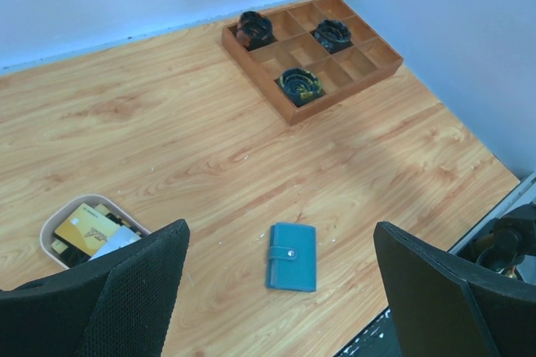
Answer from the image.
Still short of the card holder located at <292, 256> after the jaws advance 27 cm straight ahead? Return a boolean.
false
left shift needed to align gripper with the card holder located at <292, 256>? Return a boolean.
false
